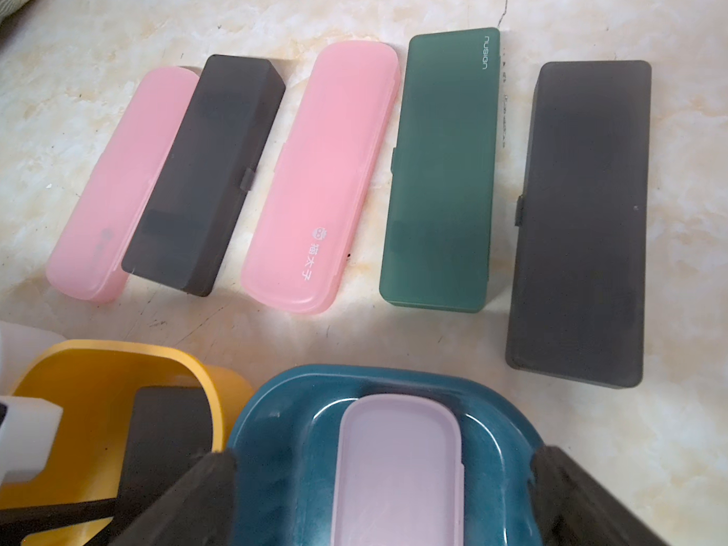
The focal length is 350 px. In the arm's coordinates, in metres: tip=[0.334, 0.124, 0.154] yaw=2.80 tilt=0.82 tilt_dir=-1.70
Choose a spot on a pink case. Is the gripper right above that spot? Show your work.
Pink case: pixel (300, 245)
Where the gripper would land: (432, 443)
Gap right in the image ≈ -0.094 m
Gap up in the image ≈ 0.128 m
Image right, in the arm's axes = (cos(yaw), sin(yaw)) = (cos(2.80), sin(2.80)) = (-0.942, 0.335)
Image up, in the arm's axes = (-sin(yaw), cos(yaw)) = (-0.335, -0.942)
Move = gap right × image right + gap up × image up = -0.094 × (-0.942, 0.335) + 0.128 × (-0.335, -0.942) = (0.046, -0.152) m
Goal = tip + move = (0.334, 0.124) + (0.046, -0.152) = (0.380, -0.028) m
Length of the move = √(0.046² + (-0.152)²) = 0.159 m
Lined up (within 0.02 m)? 0.159 ≥ 0.02, so no
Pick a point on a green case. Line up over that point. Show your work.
Green case: pixel (437, 247)
Where the gripper would land: (432, 443)
Gap right in the image ≈ 0.009 m
Gap up in the image ≈ 0.116 m
Image right, in the arm's axes = (cos(yaw), sin(yaw)) = (cos(2.80), sin(2.80)) = (-0.942, 0.335)
Image up, in the arm's axes = (-sin(yaw), cos(yaw)) = (-0.335, -0.942)
Move = gap right × image right + gap up × image up = 0.009 × (-0.942, 0.335) + 0.116 × (-0.335, -0.942) = (-0.047, -0.106) m
Goal = tip + move = (0.334, 0.124) + (-0.047, -0.106) = (0.287, 0.018) m
Length of the move = √((-0.047)² + (-0.106)²) = 0.116 m
Lined up already (within 0.02 m)? 0.116 ≥ 0.02, so no
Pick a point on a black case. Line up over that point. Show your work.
Black case: pixel (181, 238)
Where the gripper would land: (432, 443)
Gap right in the image ≈ -0.197 m
Gap up in the image ≈ 0.140 m
Image right, in the arm's axes = (cos(yaw), sin(yaw)) = (cos(2.80), sin(2.80)) = (-0.942, 0.335)
Image up, in the arm's axes = (-sin(yaw), cos(yaw)) = (-0.335, -0.942)
Move = gap right × image right + gap up × image up = -0.197 × (-0.942, 0.335) + 0.140 × (-0.335, -0.942) = (0.139, -0.198) m
Goal = tip + move = (0.334, 0.124) + (0.139, -0.198) = (0.473, -0.074) m
Length of the move = √(0.139² + (-0.198)²) = 0.242 m
Lined up already (within 0.02 m)? 0.242 ≥ 0.02, so no
